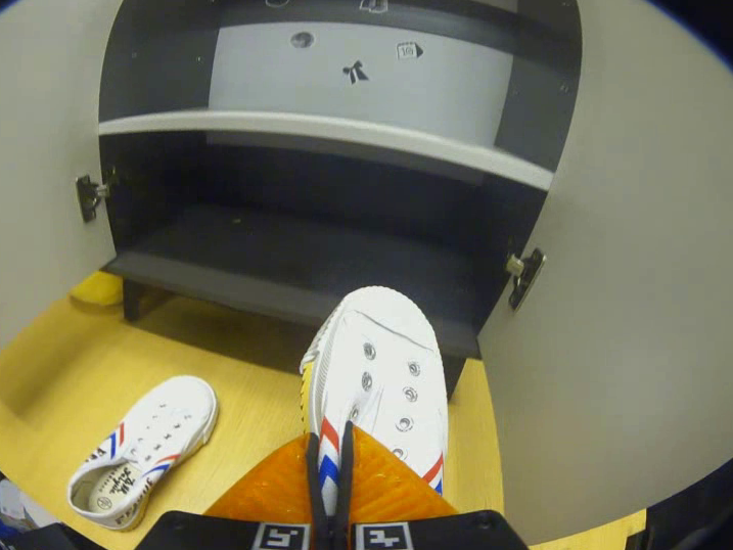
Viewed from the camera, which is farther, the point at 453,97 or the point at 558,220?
the point at 453,97

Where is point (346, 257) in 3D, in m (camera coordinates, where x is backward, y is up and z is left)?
(-0.423, 0.027, 0.026)

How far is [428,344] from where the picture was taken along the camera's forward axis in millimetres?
188

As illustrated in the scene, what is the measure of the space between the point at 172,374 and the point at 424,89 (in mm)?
585

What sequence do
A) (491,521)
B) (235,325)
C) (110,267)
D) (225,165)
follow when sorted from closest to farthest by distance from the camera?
(491,521) < (110,267) < (235,325) < (225,165)

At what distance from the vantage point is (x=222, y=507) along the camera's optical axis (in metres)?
0.07

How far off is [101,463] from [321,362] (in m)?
0.23

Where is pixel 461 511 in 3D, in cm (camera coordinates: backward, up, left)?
(-23.8, -26.8, -10.8)

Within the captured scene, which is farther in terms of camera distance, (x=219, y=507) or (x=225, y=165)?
(x=225, y=165)

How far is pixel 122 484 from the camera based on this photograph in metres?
0.16

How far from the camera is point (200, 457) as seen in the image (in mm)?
236

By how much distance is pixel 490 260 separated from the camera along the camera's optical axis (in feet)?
1.15

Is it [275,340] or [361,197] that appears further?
[361,197]

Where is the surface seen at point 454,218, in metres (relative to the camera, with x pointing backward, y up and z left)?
(-0.511, 0.105, -0.144)

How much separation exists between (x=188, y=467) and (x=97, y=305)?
1.099 ft

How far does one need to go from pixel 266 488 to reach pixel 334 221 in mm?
476

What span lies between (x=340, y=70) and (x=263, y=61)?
135 millimetres

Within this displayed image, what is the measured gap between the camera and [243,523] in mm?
55

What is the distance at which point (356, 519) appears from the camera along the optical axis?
2.71 inches

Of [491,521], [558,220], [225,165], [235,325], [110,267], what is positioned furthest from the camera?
[225,165]

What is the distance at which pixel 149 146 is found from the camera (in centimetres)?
33.9

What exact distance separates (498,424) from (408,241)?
343 mm

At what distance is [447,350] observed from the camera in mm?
305
